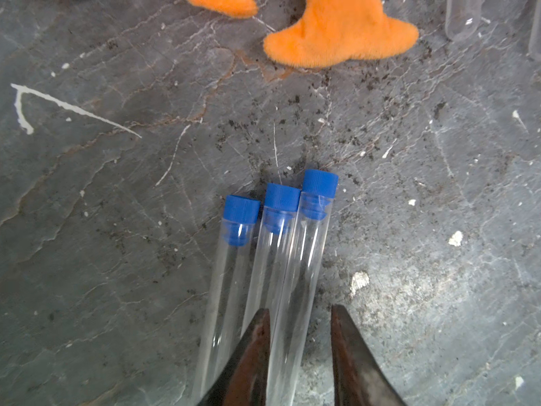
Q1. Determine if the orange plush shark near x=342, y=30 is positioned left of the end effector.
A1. nope

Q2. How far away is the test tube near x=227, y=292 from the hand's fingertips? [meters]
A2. 0.040

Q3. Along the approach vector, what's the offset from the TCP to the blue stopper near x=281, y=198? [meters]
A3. 0.028

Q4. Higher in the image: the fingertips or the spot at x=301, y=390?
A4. the fingertips

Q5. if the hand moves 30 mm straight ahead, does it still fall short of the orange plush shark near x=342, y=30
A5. yep

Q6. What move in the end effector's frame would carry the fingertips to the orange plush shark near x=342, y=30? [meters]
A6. right 0.018, up 0.102 and forward 0.052

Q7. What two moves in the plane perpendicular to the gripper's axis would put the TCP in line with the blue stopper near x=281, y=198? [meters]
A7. left 0.008 and up 0.040

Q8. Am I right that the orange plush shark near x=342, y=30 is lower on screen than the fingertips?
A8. nope

